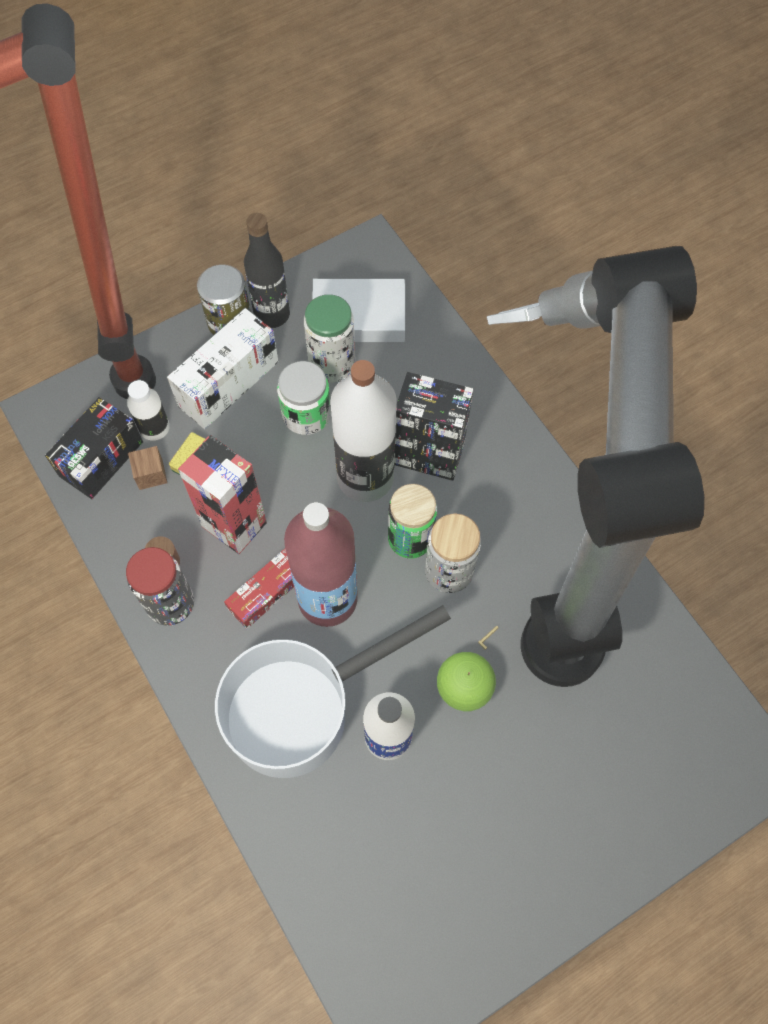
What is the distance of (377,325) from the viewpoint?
1625mm

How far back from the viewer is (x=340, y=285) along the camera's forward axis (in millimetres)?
1656

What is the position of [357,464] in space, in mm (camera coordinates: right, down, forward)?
(-37, -67, 1424)

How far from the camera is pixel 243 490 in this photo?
1.370 metres

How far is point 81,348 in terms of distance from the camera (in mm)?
2439

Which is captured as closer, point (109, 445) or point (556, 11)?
point (109, 445)

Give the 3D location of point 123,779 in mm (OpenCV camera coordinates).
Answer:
(-525, 539, 2037)

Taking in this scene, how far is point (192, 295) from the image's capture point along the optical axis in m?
2.501

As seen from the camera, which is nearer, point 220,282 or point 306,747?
point 306,747

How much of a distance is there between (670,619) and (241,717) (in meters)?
0.632

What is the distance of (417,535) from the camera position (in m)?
1.417

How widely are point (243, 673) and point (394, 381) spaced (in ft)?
1.746

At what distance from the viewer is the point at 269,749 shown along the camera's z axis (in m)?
1.389

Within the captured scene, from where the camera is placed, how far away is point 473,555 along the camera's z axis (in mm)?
1376

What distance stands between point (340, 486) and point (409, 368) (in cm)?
24.1

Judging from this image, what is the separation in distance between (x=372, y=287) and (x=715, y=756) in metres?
0.889

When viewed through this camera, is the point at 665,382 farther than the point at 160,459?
No
